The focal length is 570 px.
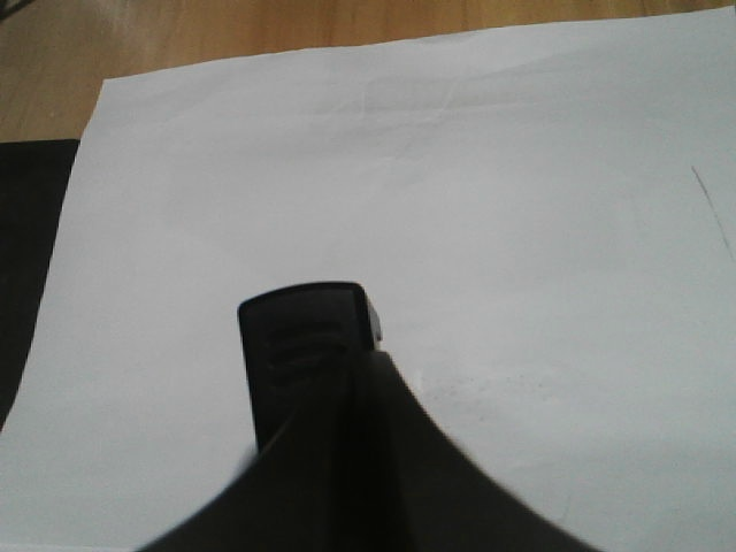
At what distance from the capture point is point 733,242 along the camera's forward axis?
0.20 meters

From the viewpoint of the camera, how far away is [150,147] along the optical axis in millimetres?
269

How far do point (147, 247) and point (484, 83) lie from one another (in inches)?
6.38

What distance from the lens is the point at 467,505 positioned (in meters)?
0.07

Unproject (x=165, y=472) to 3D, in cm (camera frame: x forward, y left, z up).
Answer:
(20.8, 6.8, -8.1)

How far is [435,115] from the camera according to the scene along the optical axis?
0.25m

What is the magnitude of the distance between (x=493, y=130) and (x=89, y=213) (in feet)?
0.60

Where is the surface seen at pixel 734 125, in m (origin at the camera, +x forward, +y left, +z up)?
(0.220, -0.146, 0.047)

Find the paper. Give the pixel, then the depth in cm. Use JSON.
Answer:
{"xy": [496, 174], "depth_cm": 23.0}

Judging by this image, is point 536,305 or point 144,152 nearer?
point 536,305

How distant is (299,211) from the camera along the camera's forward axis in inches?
9.47

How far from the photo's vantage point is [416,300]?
216 millimetres

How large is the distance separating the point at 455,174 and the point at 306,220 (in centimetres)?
6.5

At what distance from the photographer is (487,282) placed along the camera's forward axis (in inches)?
8.41

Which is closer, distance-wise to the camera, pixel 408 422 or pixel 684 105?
pixel 408 422

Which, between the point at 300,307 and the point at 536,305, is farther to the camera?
the point at 536,305

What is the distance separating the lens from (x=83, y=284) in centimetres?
24.5

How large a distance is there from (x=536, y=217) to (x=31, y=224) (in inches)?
8.62
